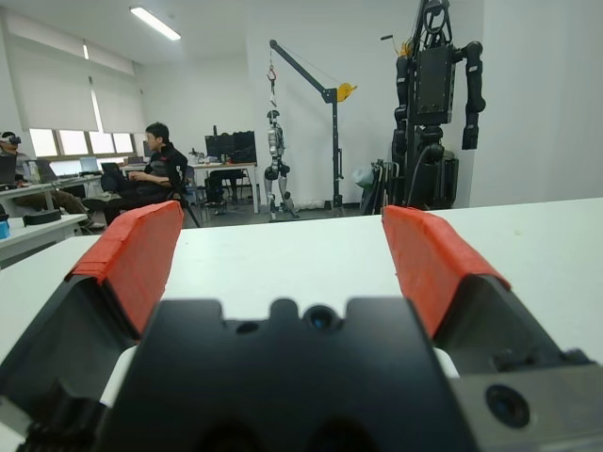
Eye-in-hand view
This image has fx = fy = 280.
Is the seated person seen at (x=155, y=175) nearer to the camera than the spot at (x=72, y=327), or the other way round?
The spot at (x=72, y=327), by the look of it.
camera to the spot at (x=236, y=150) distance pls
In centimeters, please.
The spot at (x=236, y=150) sits about 390.0 centimeters away.
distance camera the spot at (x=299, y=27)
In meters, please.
Maybe 3.016 meters.
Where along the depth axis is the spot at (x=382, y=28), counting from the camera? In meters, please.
That's 2.965 meters.
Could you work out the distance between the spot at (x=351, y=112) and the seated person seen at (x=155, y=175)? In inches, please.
Approximately 85.0 inches.
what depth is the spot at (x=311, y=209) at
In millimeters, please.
That's 3517 millimeters.
